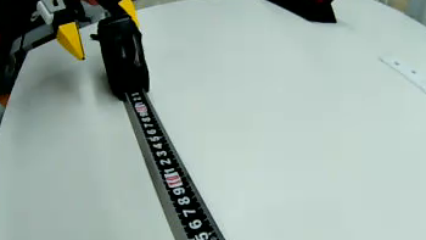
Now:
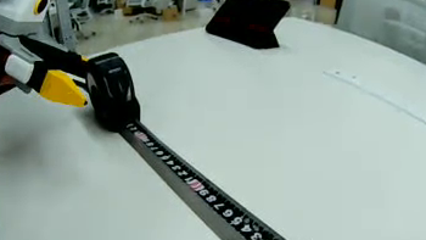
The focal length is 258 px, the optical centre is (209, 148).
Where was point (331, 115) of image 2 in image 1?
[376, 116]
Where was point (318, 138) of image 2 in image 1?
[350, 144]
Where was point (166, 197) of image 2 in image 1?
[141, 187]
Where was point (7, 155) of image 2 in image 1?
[19, 112]
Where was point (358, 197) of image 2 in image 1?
[374, 238]
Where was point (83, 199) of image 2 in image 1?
[64, 171]
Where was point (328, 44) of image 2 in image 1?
[392, 30]
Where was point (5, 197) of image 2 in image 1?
[4, 156]
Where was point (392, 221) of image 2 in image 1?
out of view
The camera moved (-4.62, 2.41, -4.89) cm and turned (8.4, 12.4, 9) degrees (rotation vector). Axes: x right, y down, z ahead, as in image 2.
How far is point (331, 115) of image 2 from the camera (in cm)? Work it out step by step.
In image 1: (376, 116)
Lens distortion: too large to triangulate
Depth by eye ~ 32.3 cm
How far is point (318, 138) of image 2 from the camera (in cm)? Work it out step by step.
In image 1: (350, 144)
Lens distortion: too large to triangulate
Depth by eye ~ 28.2 cm
